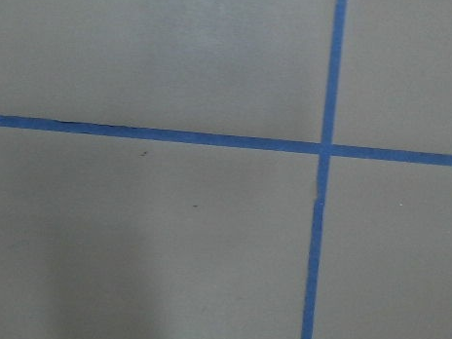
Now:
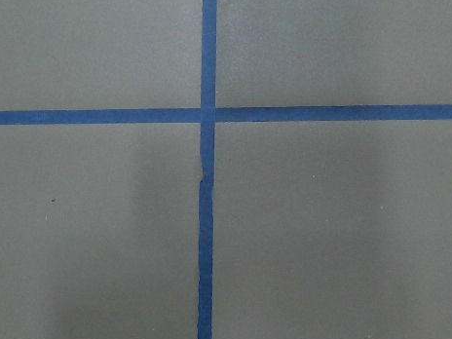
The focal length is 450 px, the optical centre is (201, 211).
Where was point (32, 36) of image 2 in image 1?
[186, 69]
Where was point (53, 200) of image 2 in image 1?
[194, 205]
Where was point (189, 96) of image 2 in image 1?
[312, 133]
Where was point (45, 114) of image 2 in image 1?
[192, 135]
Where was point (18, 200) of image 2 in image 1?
[165, 203]
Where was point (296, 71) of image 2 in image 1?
[396, 121]
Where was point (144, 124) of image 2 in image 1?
[273, 151]
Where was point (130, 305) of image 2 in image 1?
[251, 293]
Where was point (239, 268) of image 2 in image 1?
[338, 270]
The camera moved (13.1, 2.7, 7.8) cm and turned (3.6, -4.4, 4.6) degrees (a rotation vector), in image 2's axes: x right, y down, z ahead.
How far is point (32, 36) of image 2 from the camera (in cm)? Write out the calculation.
Match in image 1: (186, 69)
Lens distortion: small
Corrected for the turn = (186, 69) rotated by (-3.6, 4.4, -4.6) degrees = (210, 100)
Shift in x = 210 - 32 = 178 px
Pixels from centre = 210 - 201 = 9 px
Depth = (focal length * move right - pixels from centre * move ahead) / shift = (450 * 13.1 - 9 * 7.8) / 178 = (5895 - 70.2) / 178 = 5824.8 / 178 = 32.7 cm
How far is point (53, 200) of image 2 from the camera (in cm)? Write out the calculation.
Match in image 1: (194, 205)
Lens distortion: small
Corrected for the turn = (194, 205) rotated by (-3.6, 4.4, -4.6) degrees = (229, 232)
Shift in x = 229 - 53 = 176 px
Pixels from centre = 229 - 201 = 28 px
Depth = (focal length * move right - pixels from centre * move ahead) / shift = (450 * 13.1 - 28 * 7.8) / 176 = (5895 - 218.4) / 176 = 5676.6 / 176 = 32.3 cm
